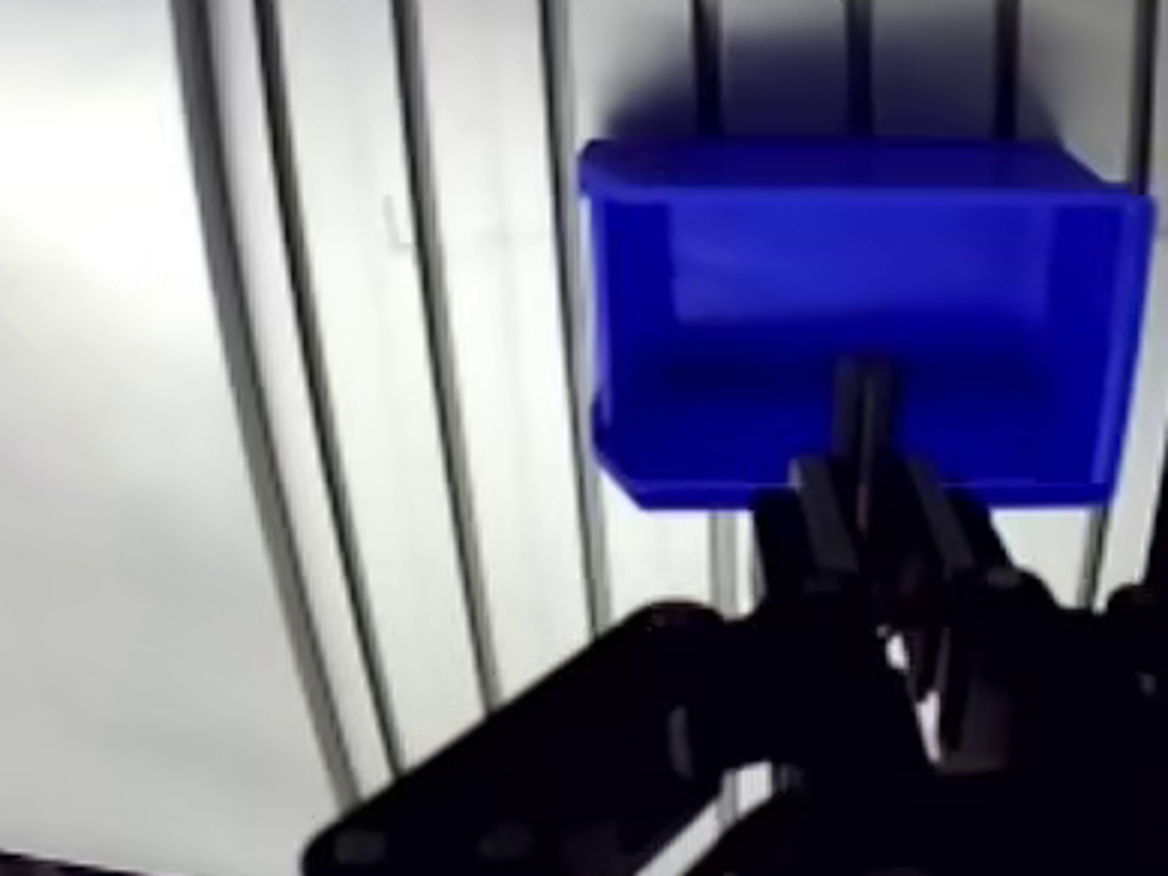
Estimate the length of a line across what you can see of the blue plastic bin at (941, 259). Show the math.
True span ≈ 17.0 cm
Edge pixels: (599, 325), (1139, 325)
Apparent span = 1139 - 599 = 540 px
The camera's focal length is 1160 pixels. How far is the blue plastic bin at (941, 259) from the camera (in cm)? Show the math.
Depth = focal length · true span / apparent span = 1160 · 17.0 / 540 = 36.5 cm
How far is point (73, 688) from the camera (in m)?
0.477
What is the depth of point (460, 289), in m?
0.404
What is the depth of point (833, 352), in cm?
40.6
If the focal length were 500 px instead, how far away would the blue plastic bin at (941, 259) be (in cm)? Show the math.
Depth = focal length · true span / apparent span = 500 · 17.0 / 540 = 15.7 cm
